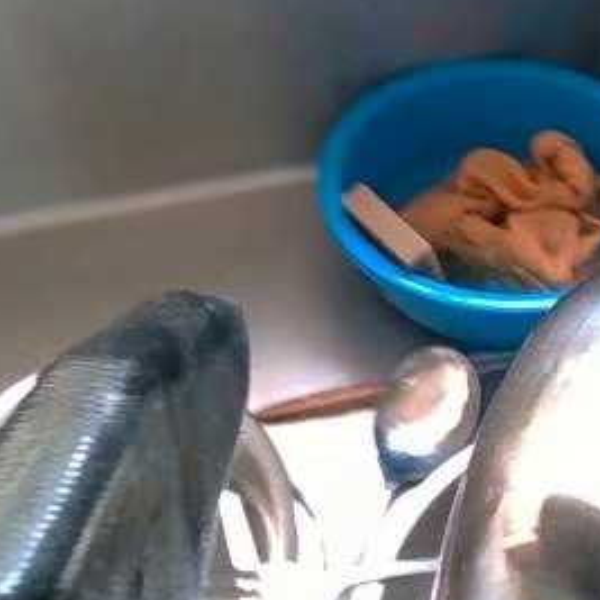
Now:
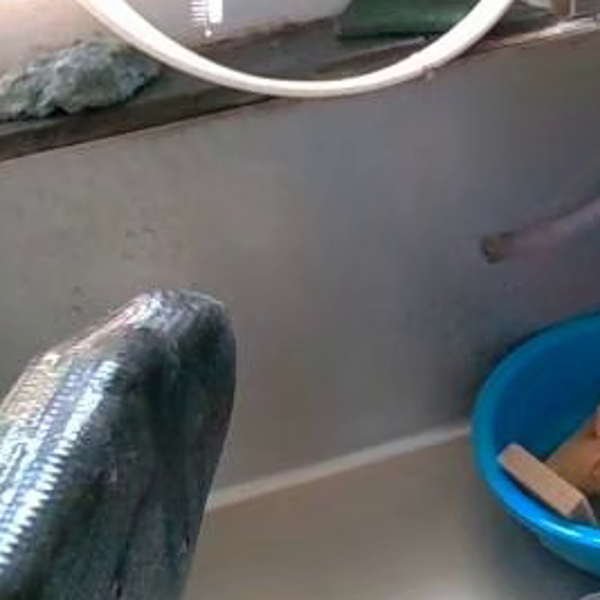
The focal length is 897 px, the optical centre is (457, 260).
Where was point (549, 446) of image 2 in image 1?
[404, 196]
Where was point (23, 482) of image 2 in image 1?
on the gripper
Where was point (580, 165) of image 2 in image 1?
out of view
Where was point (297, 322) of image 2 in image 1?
[124, 21]
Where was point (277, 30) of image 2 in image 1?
out of view
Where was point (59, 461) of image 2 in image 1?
on the gripper
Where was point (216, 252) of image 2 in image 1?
out of view
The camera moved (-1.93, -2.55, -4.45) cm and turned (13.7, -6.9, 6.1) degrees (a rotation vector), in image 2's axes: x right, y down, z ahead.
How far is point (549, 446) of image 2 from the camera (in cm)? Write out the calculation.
Same point in image 1: (404, 196)
Lens distortion: small
Without the rotation = (404, 196) rotated by (-13.7, 6.9, -6.1) degrees = (517, 412)
Disparity in y = 412 − 446 = -34 px
Pixels from centre = 412 − 260 = 152 px
Depth = (focal length × move down − pixels from centre × move ahead) / disparity = (897 × (-2.55) − 152 × (-4.45)) / (-34) = (-2287.35 − (-676.4)) / (-34) = -1610.95 / (-34) = 47.4 cm
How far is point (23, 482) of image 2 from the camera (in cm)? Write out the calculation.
Same point in image 1: it moves with the camera, so can't triangulate
Estimated depth ≈ 6.2 cm
